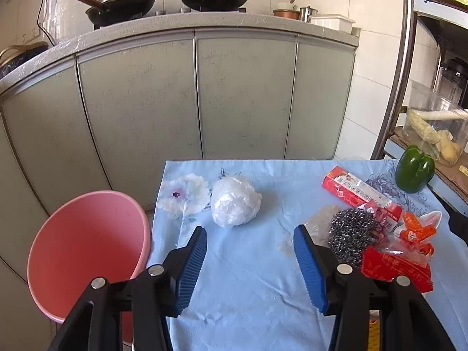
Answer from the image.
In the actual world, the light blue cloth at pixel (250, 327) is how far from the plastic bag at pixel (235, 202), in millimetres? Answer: Roughly 136 mm in a straight line.
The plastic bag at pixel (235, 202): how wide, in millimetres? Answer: Maybe 62 mm.
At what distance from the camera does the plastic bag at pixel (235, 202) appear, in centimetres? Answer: That's 23.3 cm.
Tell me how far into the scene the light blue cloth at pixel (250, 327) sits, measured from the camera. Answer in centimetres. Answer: About 16.1 cm from the camera.
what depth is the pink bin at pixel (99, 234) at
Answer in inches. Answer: 11.9 in or so.
